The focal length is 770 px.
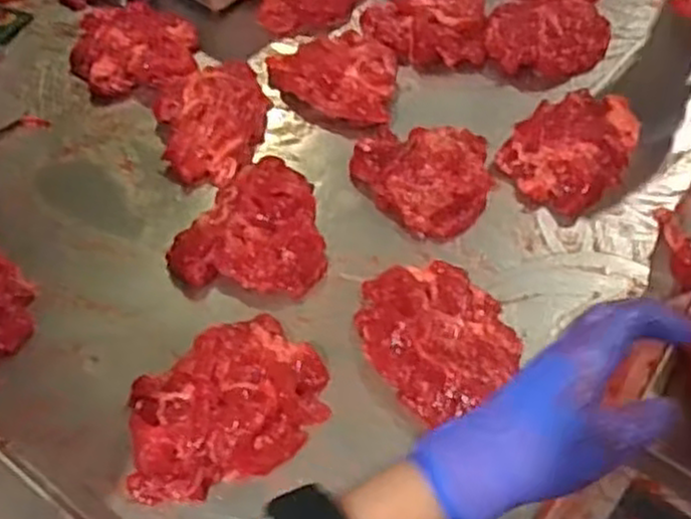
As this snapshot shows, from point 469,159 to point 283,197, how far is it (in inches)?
7.77

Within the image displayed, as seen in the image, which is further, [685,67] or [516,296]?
[685,67]

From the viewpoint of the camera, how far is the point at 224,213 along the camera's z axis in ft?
2.428

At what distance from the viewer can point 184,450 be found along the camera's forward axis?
1.988 ft

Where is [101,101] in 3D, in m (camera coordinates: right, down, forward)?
(-0.270, -0.175, 0.865)

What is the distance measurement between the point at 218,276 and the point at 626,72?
517mm

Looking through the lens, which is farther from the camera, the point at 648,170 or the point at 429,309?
the point at 648,170

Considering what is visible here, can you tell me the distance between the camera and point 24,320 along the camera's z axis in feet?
2.269

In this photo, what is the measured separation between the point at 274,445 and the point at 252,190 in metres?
0.240

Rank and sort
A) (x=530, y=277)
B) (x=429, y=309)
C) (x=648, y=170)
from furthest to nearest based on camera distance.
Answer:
(x=648, y=170) → (x=530, y=277) → (x=429, y=309)

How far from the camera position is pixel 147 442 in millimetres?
616

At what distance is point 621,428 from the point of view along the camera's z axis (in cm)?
36.0

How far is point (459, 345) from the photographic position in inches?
25.54

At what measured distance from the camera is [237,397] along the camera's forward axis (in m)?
0.620

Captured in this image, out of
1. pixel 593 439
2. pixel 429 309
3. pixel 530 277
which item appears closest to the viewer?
pixel 593 439

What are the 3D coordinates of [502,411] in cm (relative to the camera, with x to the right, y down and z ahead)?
(7.5, 7.2, 36.7)

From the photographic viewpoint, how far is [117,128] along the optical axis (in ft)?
2.757

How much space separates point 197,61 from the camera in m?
0.900

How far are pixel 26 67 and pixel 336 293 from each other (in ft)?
1.534

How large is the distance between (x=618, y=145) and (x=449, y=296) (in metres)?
0.273

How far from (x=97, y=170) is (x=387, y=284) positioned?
33.0 cm

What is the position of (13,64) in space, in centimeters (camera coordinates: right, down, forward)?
(-37.8, -22.2, 89.3)

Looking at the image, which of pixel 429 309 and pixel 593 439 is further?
pixel 429 309
